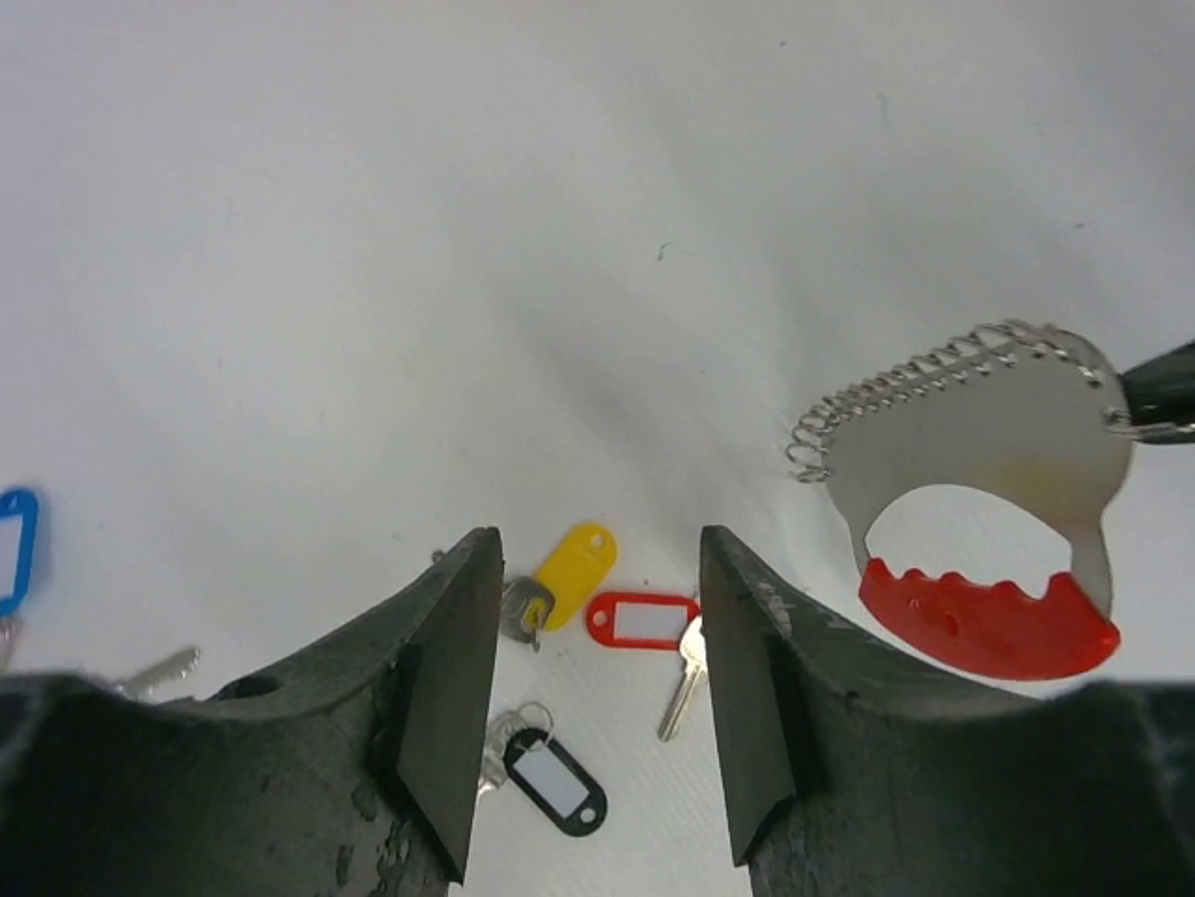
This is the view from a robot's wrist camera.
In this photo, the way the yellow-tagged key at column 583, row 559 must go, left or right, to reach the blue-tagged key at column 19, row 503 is left.
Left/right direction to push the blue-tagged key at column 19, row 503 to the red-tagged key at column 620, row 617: right.
